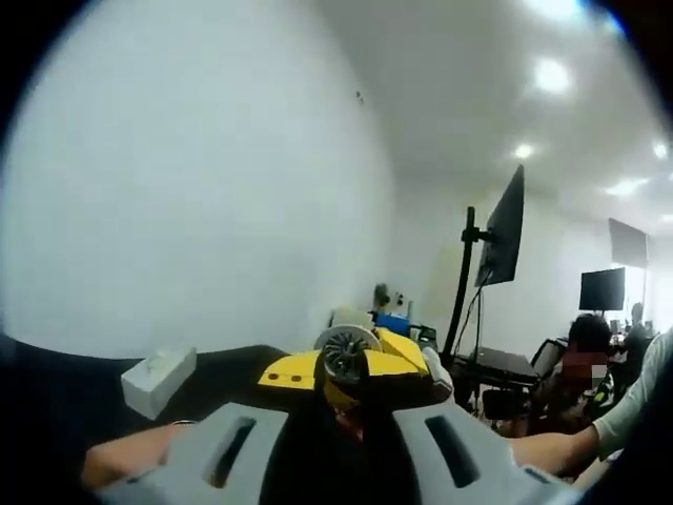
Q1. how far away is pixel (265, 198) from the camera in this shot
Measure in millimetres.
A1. 740

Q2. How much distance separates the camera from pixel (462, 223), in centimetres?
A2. 214.0

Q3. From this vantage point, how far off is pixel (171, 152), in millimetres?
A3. 390

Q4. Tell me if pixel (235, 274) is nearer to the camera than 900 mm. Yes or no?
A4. yes

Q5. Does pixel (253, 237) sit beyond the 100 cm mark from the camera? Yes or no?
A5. no

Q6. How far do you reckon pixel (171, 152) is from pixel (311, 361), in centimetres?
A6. 58.2

